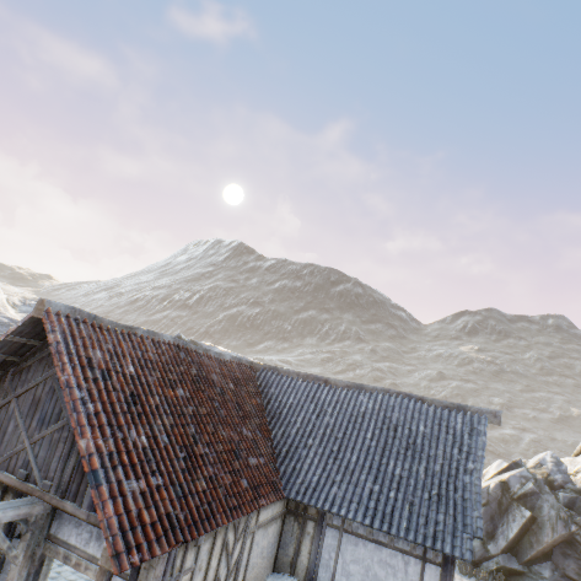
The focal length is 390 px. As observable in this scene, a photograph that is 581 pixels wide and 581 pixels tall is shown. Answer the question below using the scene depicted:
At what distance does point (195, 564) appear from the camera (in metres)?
6.55

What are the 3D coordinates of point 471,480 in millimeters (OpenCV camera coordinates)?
(4315, 4591, 9151)

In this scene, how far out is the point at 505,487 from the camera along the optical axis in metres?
17.1

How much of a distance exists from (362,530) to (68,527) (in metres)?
6.54

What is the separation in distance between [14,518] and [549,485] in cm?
1942

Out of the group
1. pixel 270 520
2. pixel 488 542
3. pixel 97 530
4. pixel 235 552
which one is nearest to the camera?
pixel 97 530

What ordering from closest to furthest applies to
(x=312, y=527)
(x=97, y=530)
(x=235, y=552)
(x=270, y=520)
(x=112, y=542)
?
(x=112, y=542)
(x=97, y=530)
(x=235, y=552)
(x=270, y=520)
(x=312, y=527)

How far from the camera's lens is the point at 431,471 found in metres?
9.49

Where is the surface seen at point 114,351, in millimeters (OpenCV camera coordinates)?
(-3336, 1220, 7608)

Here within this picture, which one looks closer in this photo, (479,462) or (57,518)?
(57,518)

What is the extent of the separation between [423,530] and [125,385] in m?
6.95

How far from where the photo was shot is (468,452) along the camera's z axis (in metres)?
9.77

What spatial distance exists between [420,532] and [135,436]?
251 inches

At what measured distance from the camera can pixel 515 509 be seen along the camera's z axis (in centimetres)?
1622

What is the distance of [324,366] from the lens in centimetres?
7691

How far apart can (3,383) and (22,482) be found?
1932 millimetres

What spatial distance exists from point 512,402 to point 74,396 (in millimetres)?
78169

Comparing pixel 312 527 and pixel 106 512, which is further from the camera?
pixel 312 527

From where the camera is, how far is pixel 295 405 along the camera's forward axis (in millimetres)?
11866

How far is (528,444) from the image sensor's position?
167 ft

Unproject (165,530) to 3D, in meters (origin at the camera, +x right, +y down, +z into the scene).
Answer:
(-1.83, 3.55, 5.78)

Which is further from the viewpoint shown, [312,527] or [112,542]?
[312,527]

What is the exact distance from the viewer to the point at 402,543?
29.9 feet
